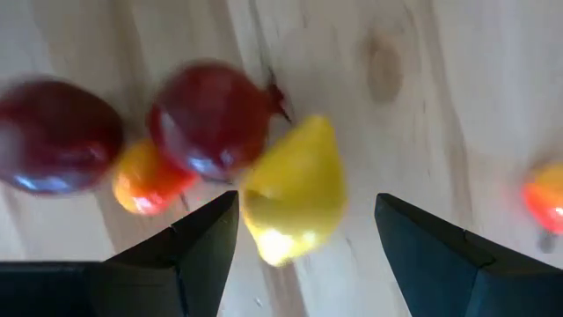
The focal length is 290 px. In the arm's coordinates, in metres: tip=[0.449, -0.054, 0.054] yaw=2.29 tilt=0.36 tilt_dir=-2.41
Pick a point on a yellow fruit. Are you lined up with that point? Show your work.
Yellow fruit: pixel (292, 198)
Going straight down, the gripper lands at: (309, 210)
Error right in the picture ≈ -0.007 m
Error up in the picture ≈ 0.005 m
Picture right, in the arm's axes = (cos(yaw), sin(yaw)) = (cos(2.29), sin(2.29)) = (-0.659, 0.752)
Picture up, in the arm's axes = (-sin(yaw), cos(yaw)) = (-0.752, -0.659)
Move = error right × picture right + error up × picture up = -0.007 × (-0.659, 0.752) + 0.005 × (-0.752, -0.659) = (0.001, -0.009) m
New position = tip + move = (0.449, -0.054) + (0.001, -0.009) = (0.450, -0.063) m
Length of the move = √(0.001² + (-0.009)²) = 0.009 m
Lined up (within 0.02 m)? 0.009 < 0.02, so yes
